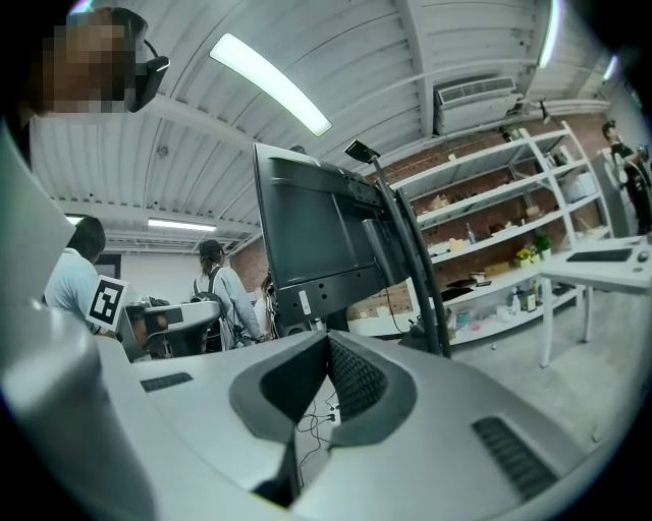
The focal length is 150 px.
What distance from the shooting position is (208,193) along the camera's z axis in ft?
6.793

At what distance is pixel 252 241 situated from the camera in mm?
3634

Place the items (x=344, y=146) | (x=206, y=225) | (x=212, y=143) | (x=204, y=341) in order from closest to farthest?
1. (x=204, y=341)
2. (x=212, y=143)
3. (x=344, y=146)
4. (x=206, y=225)

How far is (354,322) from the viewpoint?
2.384 m

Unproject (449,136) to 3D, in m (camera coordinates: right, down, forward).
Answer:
(1.710, -1.705, 1.474)

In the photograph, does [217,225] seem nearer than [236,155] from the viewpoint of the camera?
No

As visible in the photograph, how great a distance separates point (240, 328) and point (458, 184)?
2.818 meters

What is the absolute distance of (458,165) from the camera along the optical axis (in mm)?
1170

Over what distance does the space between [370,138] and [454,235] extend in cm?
182.2

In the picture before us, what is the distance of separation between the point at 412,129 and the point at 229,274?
2971mm

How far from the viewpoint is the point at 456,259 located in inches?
65.52

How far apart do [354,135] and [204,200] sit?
2.654m

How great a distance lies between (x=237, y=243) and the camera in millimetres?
4133

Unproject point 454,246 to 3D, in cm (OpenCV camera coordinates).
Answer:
(121.6, -11.0, 122.8)

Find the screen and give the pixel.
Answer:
[312, 234]

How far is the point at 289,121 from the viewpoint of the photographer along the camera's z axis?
1.400 metres

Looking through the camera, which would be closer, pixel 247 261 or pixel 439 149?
pixel 439 149

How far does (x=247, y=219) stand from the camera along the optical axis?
332.3 centimetres
